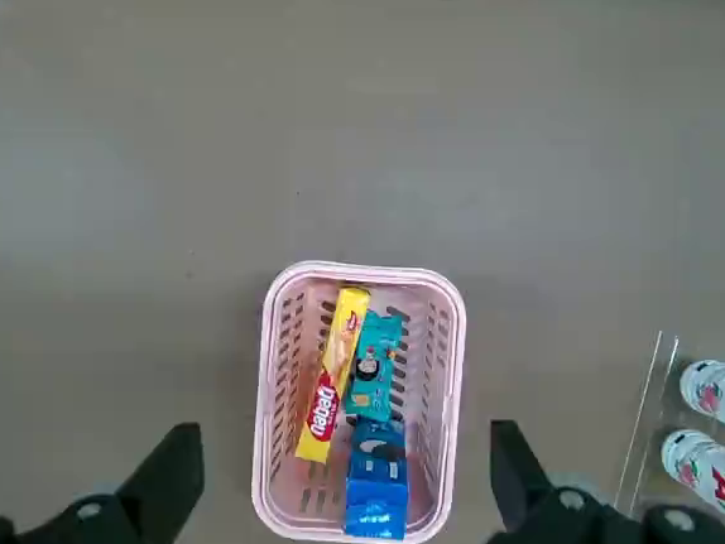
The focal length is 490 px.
Input: Where is the yellow-orange pack at pixel [327, 386] left-right relative to the gripper fingers, and how far?
(A) 4.8 centimetres left
(B) 4.8 centimetres right
Output: A
Input: What's the fingertip-to-target distance if the target is the blue cookie pack at pixel [377, 494]?
(A) 34.4 centimetres
(B) 61.4 centimetres
Output: A
Input: What distance is the small teal box at pixel [374, 375] from the robot's fingertips?
(A) 86.6 centimetres
(B) 44.9 centimetres
(C) 167.2 centimetres
(D) 322.6 centimetres
Output: B
